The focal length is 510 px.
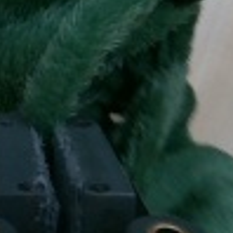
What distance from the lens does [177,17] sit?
156 mm

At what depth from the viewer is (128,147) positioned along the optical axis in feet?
0.49

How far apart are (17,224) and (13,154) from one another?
0.02 metres

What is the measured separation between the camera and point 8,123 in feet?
0.36

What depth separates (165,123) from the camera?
0.515ft

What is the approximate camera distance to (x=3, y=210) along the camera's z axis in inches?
3.11

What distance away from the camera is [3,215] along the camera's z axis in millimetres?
79

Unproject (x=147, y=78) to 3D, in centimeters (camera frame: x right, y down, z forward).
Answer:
(0.8, -1.1, 15.3)

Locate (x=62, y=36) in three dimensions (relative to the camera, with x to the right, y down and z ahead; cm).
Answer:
(-1.1, -1.6, 10.4)

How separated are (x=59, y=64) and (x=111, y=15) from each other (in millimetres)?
14

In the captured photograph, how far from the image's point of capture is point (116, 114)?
154 millimetres

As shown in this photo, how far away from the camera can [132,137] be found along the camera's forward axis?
150 mm

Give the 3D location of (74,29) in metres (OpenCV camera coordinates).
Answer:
(-0.009, -0.017, 0.103)

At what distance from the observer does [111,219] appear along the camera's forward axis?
82 millimetres
